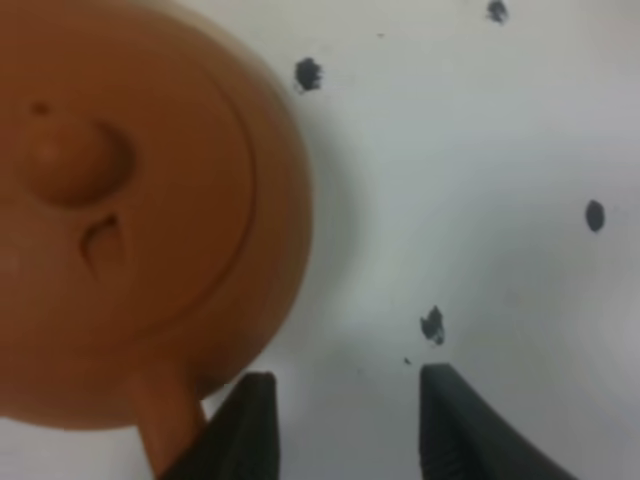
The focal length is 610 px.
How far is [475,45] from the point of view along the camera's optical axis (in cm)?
20.1

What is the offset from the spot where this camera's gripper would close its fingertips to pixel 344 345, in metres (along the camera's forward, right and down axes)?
(0.063, 0.004, 0.002)

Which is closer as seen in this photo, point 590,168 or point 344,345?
point 344,345

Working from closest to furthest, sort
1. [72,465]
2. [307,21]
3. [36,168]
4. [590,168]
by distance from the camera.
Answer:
[36,168]
[72,465]
[307,21]
[590,168]

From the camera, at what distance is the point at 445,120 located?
196mm

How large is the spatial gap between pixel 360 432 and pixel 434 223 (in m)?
0.068

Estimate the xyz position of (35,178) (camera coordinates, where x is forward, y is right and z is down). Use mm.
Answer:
(98, -46, -10)

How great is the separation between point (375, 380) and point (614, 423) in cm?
8.8

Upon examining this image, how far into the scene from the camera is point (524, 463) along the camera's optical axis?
0.082 m

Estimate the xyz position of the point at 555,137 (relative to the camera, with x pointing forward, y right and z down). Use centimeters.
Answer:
(20.7, 7.9, -3.5)

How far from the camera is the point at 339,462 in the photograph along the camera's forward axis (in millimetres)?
182

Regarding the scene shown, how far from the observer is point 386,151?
0.624ft

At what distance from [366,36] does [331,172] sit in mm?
44

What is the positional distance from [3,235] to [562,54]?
0.184 metres

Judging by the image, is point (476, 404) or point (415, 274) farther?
point (415, 274)

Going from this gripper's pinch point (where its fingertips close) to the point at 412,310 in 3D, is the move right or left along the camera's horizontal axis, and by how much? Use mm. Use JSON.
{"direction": "right", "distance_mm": 26}

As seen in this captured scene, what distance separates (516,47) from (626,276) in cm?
8.7

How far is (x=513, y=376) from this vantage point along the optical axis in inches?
7.82

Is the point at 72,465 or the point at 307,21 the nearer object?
the point at 72,465

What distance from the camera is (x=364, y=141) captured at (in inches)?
7.42

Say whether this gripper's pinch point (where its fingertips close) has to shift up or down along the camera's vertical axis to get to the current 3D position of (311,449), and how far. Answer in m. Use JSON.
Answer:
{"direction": "down", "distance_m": 0.031}

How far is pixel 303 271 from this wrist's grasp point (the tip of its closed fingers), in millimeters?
59

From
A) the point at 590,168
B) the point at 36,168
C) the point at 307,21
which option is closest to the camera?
the point at 36,168

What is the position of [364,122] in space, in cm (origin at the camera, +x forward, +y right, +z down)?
(18.9, 1.3, -3.7)

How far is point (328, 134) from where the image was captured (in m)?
0.185

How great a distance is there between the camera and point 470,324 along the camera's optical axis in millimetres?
195

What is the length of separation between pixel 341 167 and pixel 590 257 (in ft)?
0.304
